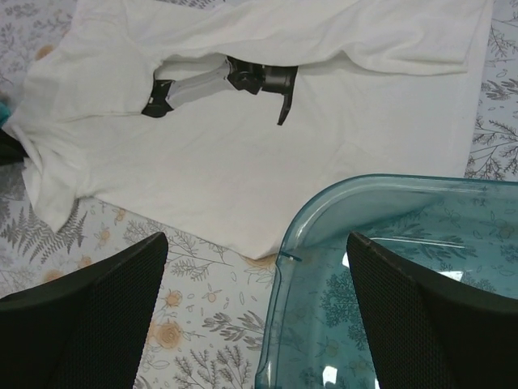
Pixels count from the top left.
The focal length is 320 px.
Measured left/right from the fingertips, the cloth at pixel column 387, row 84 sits 14cm right.
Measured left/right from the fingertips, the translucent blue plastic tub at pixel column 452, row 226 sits 18cm right.
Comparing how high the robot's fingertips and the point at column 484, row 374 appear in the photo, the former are higher.
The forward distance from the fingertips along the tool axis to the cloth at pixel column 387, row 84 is 25cm.
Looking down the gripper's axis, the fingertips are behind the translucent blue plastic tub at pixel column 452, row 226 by 9cm.
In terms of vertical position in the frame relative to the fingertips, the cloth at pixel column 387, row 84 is further up.
